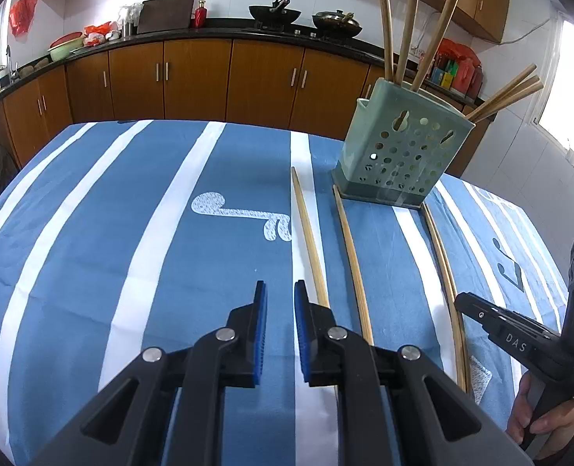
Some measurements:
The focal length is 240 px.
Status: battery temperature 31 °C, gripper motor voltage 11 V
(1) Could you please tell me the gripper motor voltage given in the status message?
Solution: The gripper motor voltage is 11 V.
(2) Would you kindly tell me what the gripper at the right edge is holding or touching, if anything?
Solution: The gripper at the right edge is at a long thin wooden stick.
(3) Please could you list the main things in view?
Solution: Striped cloth, wooden sticks, green holder, black grippers, cabinets, pans, part of a hand.
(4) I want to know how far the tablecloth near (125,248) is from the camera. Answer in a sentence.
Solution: The depth is 17.3 centimeters.
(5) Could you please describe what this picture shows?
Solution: A black gripper is over a table with a blue and white striped cloth, where long thin wooden sticks lie near a green holder with more sticks in it, with kitchen cabinets behind.
